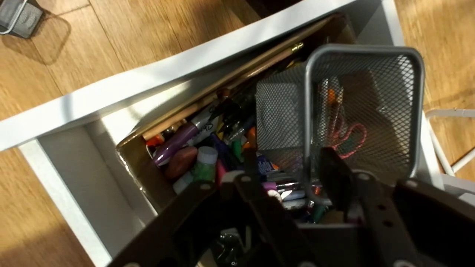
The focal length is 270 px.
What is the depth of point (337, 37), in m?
0.259
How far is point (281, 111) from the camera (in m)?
0.203
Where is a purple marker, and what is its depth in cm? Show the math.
Location: (188, 130)
Opposite edges: (154, 161), (219, 102)
Apparent span = √((219 − 154)² + (161 − 102)²) = 88 px
Actual span ≈ 8.3 cm
Distance = focal length × actual span / apparent span = 270 × 8.3 / 88 = 25.5 cm
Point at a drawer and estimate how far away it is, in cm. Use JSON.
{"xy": [102, 190], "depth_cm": 25.8}
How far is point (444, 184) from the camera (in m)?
0.283
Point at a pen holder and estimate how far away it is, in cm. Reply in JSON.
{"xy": [340, 103], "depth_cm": 30.6}
